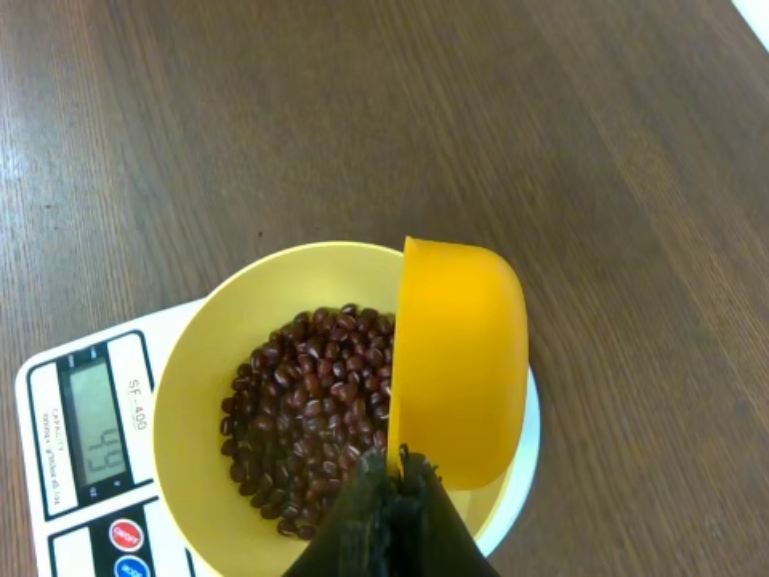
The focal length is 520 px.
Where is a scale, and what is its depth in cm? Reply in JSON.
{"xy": [106, 534], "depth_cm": 21.1}
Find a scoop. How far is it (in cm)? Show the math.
Pixel: (462, 319)
Opposite edges: (450, 487), (469, 248)
Span in pixels = √((469 - 450)² + (487 - 248)²) = 240 px
Actual span ≈ 5.6 cm
Depth = focal length × actual span / span in pixels = 520 × 5.6 / 240 = 12.1 cm
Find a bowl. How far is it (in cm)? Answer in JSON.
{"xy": [327, 273], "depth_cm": 20.3}
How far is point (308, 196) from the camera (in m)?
0.294
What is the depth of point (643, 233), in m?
0.301
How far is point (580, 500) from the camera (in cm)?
24.6
